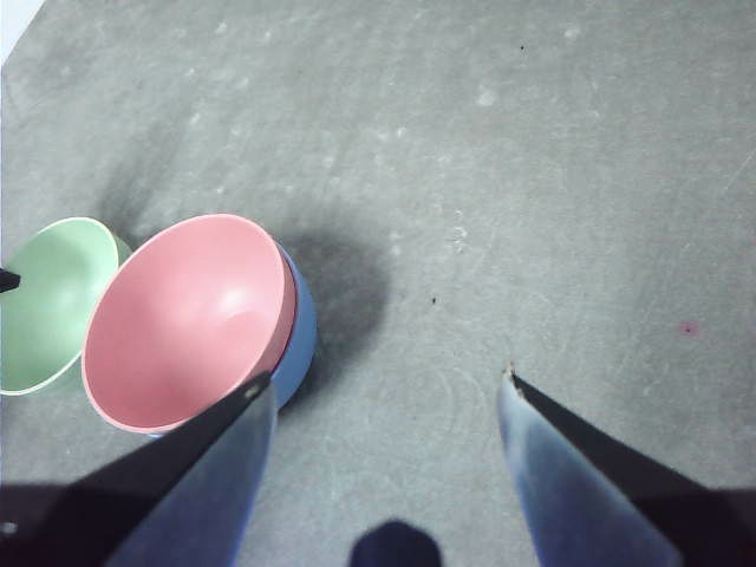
Between the green bowl seen at x=66, y=265 and the blue bowl seen at x=287, y=377, my fingertips are closest to the blue bowl.
